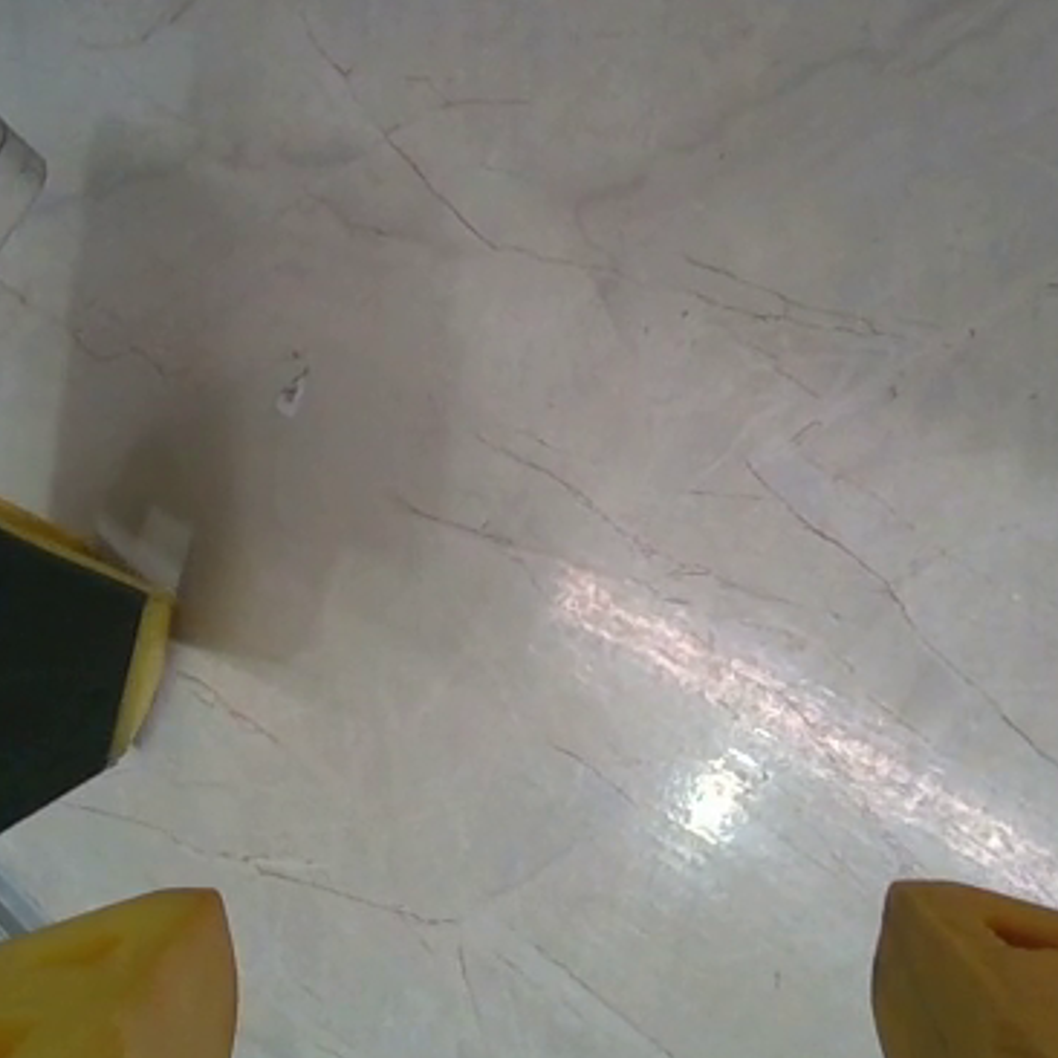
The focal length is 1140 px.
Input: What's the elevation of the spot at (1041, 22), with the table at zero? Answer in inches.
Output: 0.0 inches.
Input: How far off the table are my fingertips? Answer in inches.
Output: 3.4 inches.
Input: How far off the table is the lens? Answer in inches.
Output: 6.3 inches.
